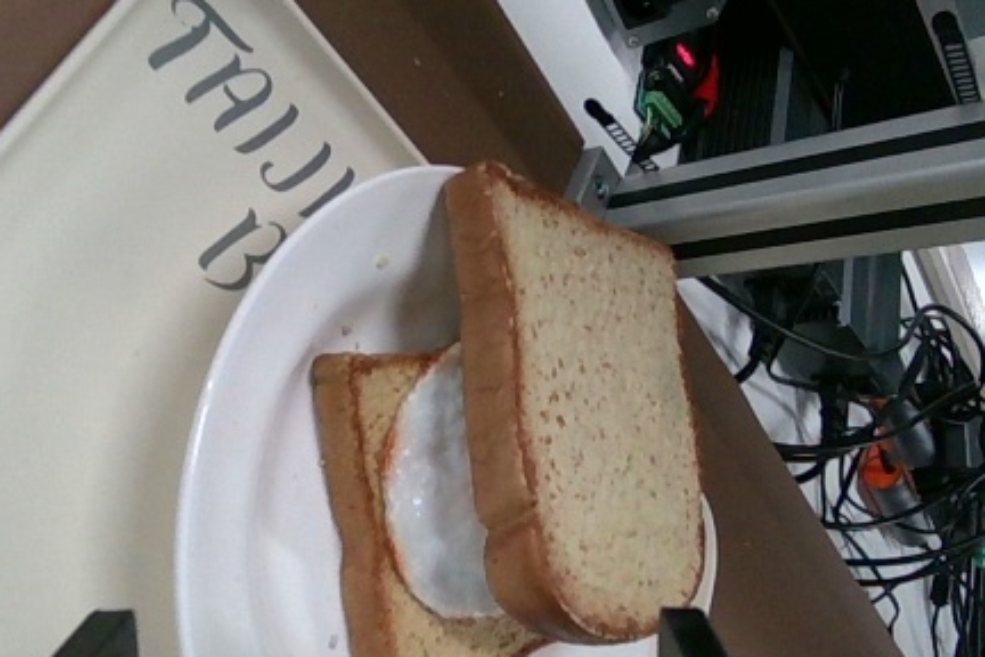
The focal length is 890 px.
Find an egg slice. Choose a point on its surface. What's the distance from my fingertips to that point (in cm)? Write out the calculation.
Where the fingertips would meet: at (401, 627), depth ≈ 16.4 cm
Egg slice: at (436, 534), depth ≈ 26.7 cm
Ahead = object depth - fingertip depth = 26.7 - 16.4 = 10.3 cm
Right of the fingertips ≈ 0.4 cm
Down from the fingertips ≈ 1.1 cm
Straight-line distance = √(ahead² + right² + down²) = √(10.3² + 0.4² + 1.1²) = 10.4 cm
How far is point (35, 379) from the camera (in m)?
0.211
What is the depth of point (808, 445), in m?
0.578
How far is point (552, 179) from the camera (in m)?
0.400
